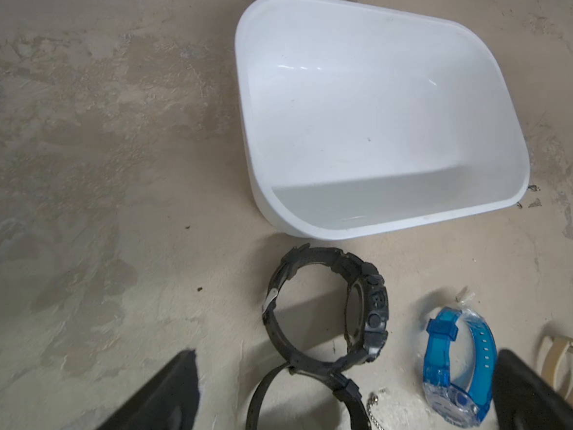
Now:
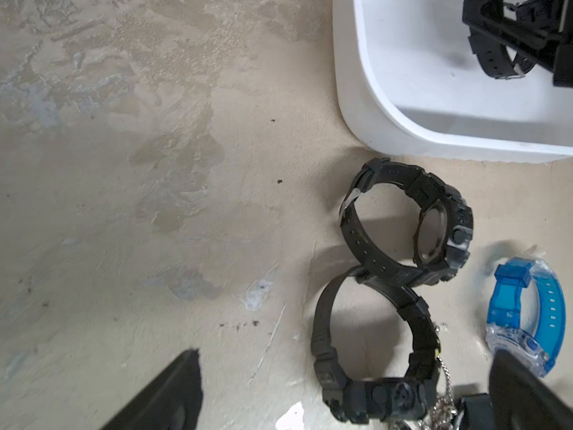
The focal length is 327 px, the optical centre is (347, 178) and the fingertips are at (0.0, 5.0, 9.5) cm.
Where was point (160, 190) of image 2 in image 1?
[68, 332]
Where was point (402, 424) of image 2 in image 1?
out of view
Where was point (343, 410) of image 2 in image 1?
out of view
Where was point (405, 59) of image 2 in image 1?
[320, 134]
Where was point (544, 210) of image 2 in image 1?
[470, 250]
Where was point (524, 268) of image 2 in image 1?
[451, 322]
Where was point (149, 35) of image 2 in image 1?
[43, 168]
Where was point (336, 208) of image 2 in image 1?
[262, 302]
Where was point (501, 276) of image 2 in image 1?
[432, 332]
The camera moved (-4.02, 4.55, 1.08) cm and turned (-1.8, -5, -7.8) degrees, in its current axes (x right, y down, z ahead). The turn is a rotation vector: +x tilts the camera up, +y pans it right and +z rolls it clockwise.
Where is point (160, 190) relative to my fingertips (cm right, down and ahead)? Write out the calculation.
Match in image 1: (68, 332)
Lens distortion: small, but non-square pixels can throw off triangulation
Depth by eye ≈ 18.0 cm
Right of the camera = (x - centre x) * depth / focal length = (160 - 347) * 18.0 / 327 = -10.3 cm
Down from the camera = (y - centre y) * depth / focal length = (190 - 178) * 18.0 / 327 = 0.7 cm
Offset = (right, down, depth) - fingertips = (-10.3, 0.7, 18.0) - (0.0, 5.0, 9.5) = (-10.3, -4.3, 8.5) cm
Between the fingers? no
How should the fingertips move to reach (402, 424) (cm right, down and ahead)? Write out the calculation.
Match in image 1: out of view, so can't triangulate
Depth by eye ≈ 19.5 cm
Right of the camera ≈ 3.3 cm
Down from the camera ≈ 13.8 cm
Offset = (right, down, depth) - fingertips = (3.3, 13.8, 19.5) - (0.0, 5.0, 9.5) = (3.3, 8.8, 10.0) cm
Between the fingers? no
